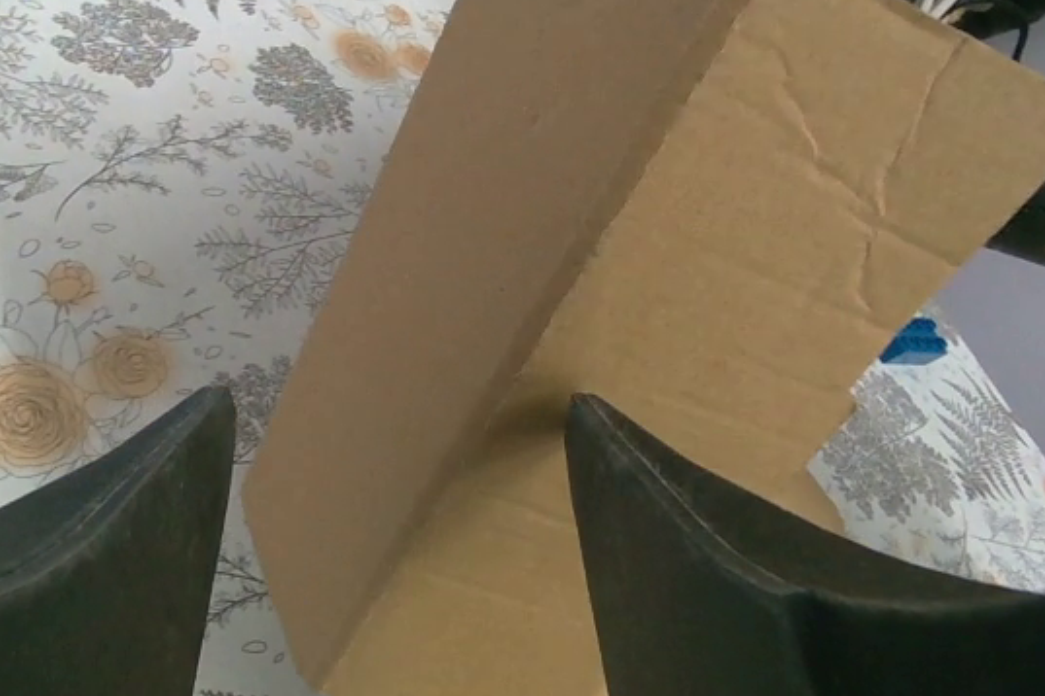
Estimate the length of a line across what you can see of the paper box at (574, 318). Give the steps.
Actual span ≈ 10.8 cm
Edges: (372, 197), (806, 458)
Span in pixels = √((806 − 372)² + (458 − 197)²) = 506 px
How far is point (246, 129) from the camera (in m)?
0.40
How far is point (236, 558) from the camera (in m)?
0.29
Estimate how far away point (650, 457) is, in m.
0.11
